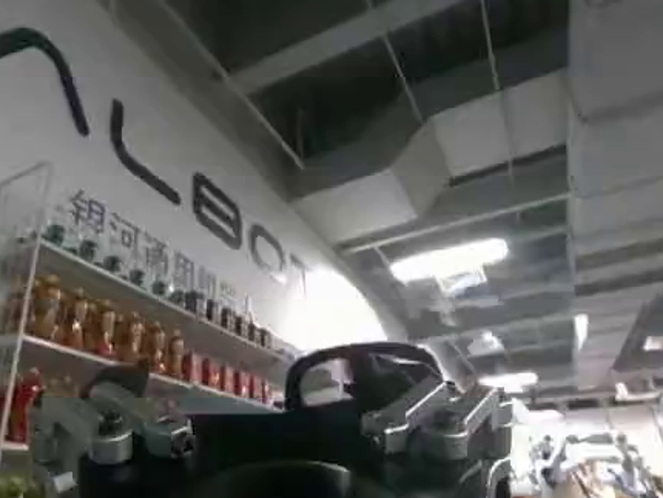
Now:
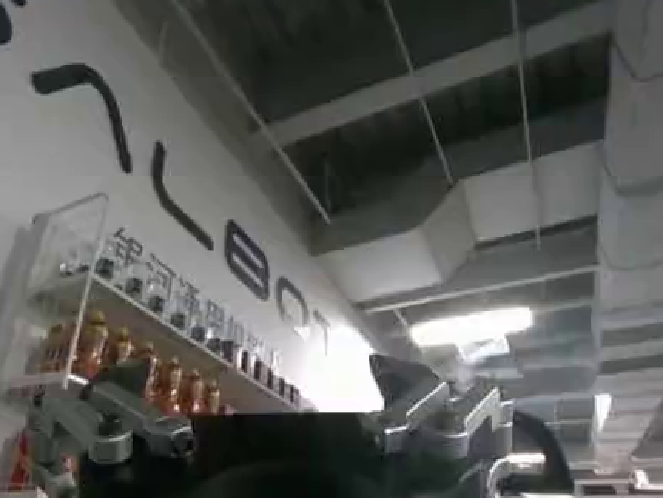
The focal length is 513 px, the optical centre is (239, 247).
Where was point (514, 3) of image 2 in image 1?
out of view
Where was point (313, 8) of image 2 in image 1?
out of view
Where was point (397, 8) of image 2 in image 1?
out of view
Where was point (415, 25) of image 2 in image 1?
out of view
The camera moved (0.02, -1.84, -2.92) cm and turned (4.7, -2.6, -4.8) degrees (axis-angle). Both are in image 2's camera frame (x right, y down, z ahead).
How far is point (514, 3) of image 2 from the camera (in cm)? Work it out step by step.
Same point in image 1: out of view, so can't triangulate
Depth by eye ≈ 233.5 cm
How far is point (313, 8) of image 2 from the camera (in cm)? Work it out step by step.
Same point in image 1: out of view, so can't triangulate
Depth by eye ≈ 275.6 cm
